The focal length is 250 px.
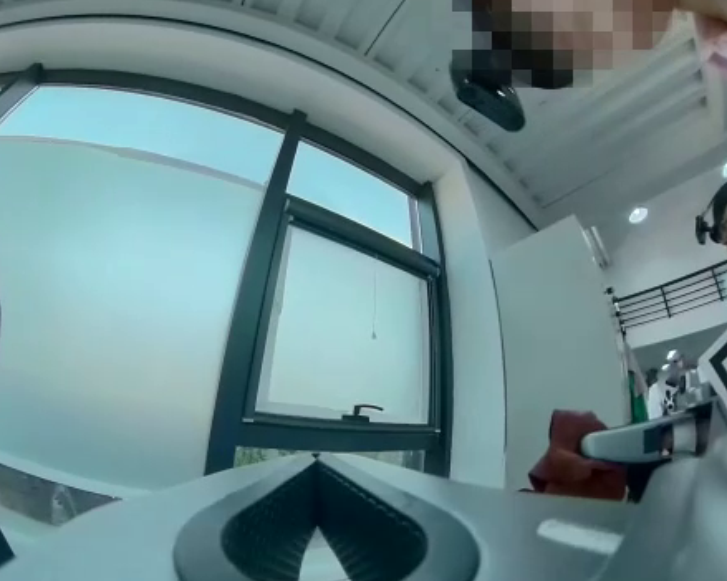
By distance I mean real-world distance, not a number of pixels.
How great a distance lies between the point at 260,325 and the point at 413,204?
1.314 m

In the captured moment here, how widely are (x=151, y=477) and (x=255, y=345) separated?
0.514 metres

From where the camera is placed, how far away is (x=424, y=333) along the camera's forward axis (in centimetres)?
123.9

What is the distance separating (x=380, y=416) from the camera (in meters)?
0.949

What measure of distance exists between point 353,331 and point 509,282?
704 millimetres

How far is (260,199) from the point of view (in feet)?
3.032

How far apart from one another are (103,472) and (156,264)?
678 mm

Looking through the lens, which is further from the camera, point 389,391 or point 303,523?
point 389,391

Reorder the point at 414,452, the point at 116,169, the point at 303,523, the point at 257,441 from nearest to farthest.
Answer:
the point at 303,523 < the point at 257,441 < the point at 116,169 < the point at 414,452

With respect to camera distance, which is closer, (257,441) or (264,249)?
(257,441)

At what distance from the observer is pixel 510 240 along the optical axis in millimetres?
1533

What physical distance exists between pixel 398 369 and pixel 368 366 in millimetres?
166

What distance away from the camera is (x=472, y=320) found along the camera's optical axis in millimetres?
1143

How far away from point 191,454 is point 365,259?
106.8cm

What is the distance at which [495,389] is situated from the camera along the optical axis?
36.68 inches

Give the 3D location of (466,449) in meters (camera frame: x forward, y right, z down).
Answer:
(0.918, 0.463, 0.641)

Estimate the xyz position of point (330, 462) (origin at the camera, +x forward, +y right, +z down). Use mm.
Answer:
(86, -11, 69)

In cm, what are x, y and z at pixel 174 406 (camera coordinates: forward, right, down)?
(52.7, -53.0, 31.9)

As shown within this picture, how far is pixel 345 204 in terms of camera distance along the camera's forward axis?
126.9 centimetres

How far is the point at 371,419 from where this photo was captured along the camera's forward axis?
36.06 inches

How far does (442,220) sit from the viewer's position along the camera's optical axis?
1.502 m

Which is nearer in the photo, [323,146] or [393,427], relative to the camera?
[393,427]

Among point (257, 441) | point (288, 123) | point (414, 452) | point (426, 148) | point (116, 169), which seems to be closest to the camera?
point (257, 441)
